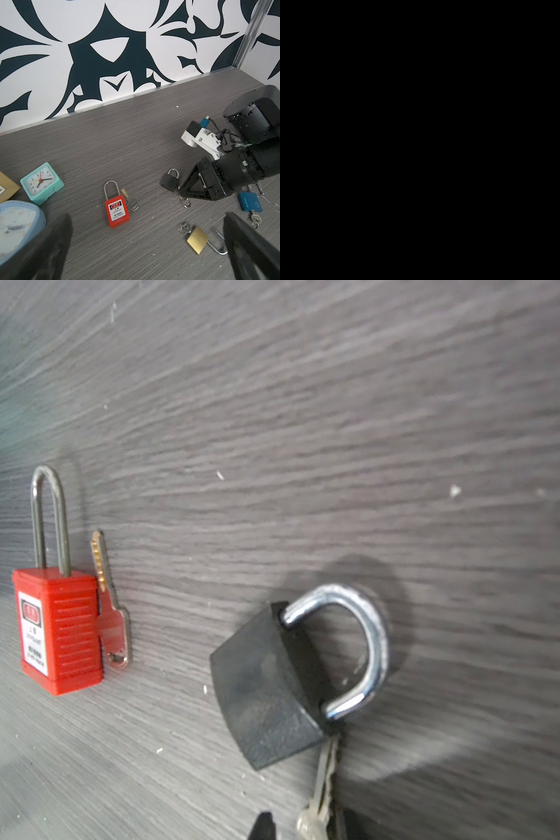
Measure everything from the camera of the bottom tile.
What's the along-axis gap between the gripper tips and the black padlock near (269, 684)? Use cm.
1.2 centimetres

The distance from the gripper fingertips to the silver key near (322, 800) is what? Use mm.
8 millimetres

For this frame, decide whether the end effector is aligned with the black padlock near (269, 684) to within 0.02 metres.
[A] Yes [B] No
B

